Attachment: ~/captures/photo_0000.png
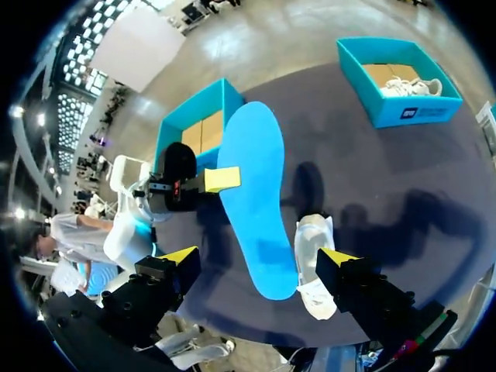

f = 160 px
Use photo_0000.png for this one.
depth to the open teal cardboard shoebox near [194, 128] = 68.0 cm
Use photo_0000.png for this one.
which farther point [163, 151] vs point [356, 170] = point [356, 170]
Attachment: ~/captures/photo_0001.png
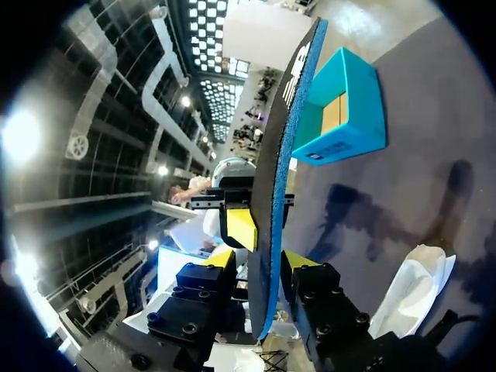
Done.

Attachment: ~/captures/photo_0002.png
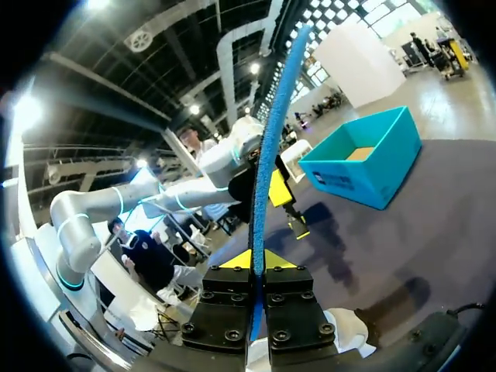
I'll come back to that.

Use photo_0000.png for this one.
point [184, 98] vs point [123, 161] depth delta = 81.0 cm
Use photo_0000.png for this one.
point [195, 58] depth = 258.7 cm
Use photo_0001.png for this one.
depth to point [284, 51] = 395.6 cm
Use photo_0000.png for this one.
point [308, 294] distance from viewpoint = 29.6 cm
